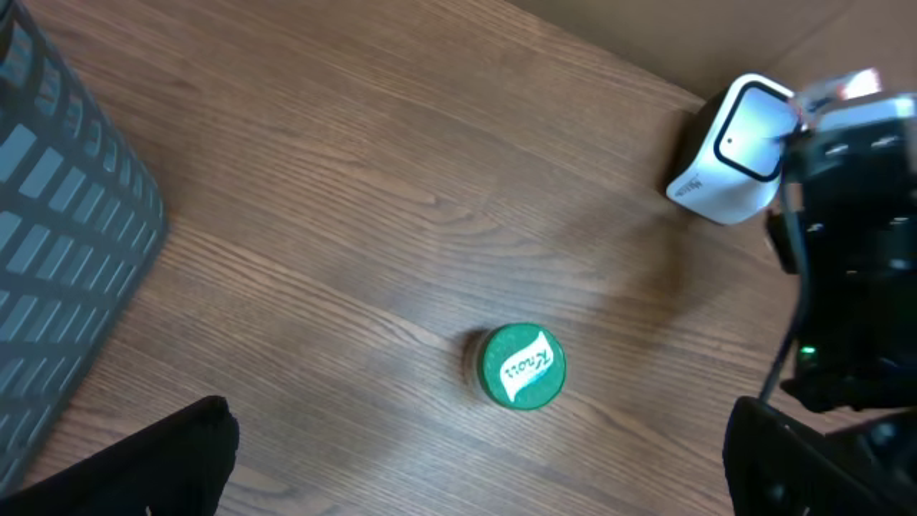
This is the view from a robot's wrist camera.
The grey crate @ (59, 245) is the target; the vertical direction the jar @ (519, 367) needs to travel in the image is up.
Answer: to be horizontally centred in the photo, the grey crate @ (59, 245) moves right.
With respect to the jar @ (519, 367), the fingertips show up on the left side of the frame.
